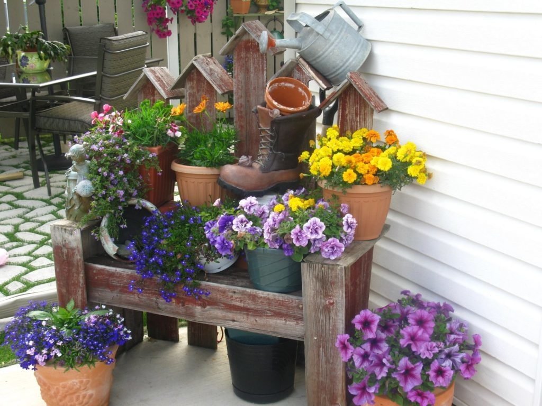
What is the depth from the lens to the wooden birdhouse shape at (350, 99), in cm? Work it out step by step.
Edges: (335, 88), (371, 128)
True size parallel to the image plane ≈ 20.7 cm
Size in the image = √((371 − 335)² + (128 − 88)²) = 54 px
Focal length ≈ 650 px
Distance = focal length × true size / size in the image = 650 × 20.7 / 54 = 249.2 cm
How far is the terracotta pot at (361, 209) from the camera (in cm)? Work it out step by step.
Edges: (322, 191), (392, 191)
True size parallel to the image plane ≈ 24.9 cm
Size in the image = 392 − 322 = 70 px
Distance = focal length × true size / size in the image = 650 × 24.9 / 70 = 231.2 cm
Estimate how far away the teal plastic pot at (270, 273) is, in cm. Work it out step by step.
Edges: (247, 269), (301, 269)
True size parallel to the image plane ≈ 18.5 cm
Size in the image = 301 − 247 = 54 px
Distance = focal length × true size / size in the image = 650 × 18.5 / 54 = 222.7 cm
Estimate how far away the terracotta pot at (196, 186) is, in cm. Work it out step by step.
Edges: (171, 169), (220, 169)
True size parallel to the image plane ≈ 19.6 cm
Size in the image = 220 − 171 = 49 px
Distance = focal length × true size / size in the image = 650 × 19.6 / 49 = 260.0 cm
